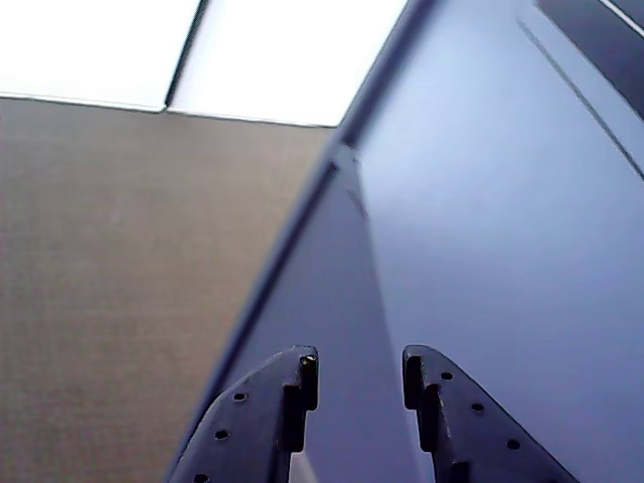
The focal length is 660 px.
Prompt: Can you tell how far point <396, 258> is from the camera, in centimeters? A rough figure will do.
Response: 42

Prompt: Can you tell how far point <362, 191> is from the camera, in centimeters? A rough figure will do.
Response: 46

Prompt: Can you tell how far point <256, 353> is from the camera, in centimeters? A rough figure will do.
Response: 60

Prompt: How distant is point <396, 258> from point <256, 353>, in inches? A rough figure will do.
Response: 9

